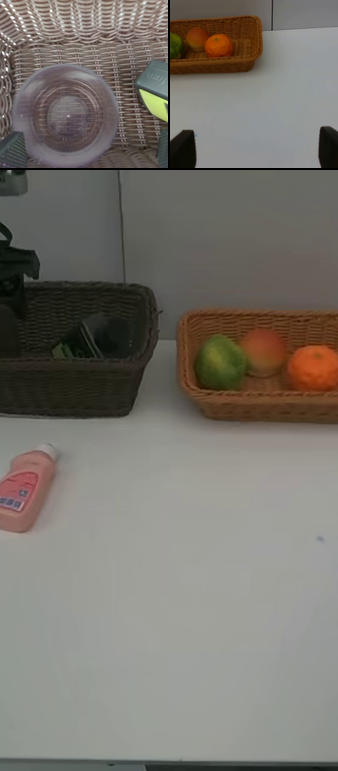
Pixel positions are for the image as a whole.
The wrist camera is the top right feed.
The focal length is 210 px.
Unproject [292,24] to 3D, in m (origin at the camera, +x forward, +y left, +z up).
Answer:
(0.664, -0.119, 0.186)

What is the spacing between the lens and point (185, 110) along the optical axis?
0.477m

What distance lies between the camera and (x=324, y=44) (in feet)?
2.012

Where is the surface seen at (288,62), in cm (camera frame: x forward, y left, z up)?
(57.0, -9.2, 5.8)

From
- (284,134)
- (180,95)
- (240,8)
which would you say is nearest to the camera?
(284,134)

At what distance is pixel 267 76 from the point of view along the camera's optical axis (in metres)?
0.536

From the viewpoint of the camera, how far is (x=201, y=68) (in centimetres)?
52.9

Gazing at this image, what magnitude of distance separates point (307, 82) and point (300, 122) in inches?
4.66

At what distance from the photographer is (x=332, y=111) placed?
1.472 ft

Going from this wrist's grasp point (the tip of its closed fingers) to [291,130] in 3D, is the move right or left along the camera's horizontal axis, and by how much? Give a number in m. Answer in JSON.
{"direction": "right", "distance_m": 0.073}

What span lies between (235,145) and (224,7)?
408 millimetres

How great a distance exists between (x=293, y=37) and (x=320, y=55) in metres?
0.110

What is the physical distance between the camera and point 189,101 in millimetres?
494

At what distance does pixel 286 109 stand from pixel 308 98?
6.0cm

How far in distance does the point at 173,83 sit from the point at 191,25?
0.628 ft

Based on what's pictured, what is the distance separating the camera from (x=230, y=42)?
1.802 ft

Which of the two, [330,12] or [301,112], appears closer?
[301,112]

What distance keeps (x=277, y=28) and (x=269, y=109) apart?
0.318m

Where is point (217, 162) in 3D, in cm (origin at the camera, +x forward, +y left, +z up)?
(38.5, 6.7, -14.4)

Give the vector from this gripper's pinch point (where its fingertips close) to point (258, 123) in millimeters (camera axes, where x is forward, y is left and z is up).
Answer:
(319, -7, -51)

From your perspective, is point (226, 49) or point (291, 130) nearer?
point (291, 130)

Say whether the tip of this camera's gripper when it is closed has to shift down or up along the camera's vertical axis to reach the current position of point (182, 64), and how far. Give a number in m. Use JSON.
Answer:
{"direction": "up", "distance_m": 0.077}

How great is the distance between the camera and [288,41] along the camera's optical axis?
2.087 ft

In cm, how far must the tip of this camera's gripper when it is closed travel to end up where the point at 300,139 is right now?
31.1

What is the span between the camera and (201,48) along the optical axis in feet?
1.963

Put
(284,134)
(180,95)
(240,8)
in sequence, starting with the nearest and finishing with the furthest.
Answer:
1. (284,134)
2. (180,95)
3. (240,8)

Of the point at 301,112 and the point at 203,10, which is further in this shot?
the point at 203,10
